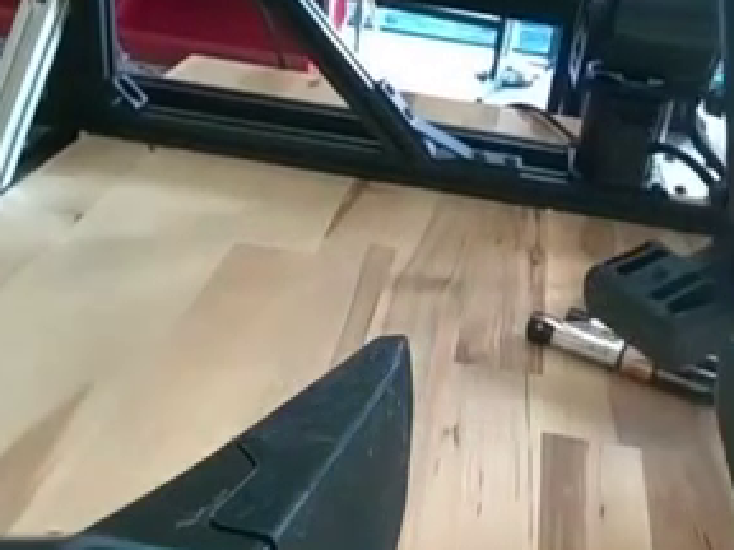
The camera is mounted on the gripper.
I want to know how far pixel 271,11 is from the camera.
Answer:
0.514 m.
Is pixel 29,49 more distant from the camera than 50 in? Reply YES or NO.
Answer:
NO.
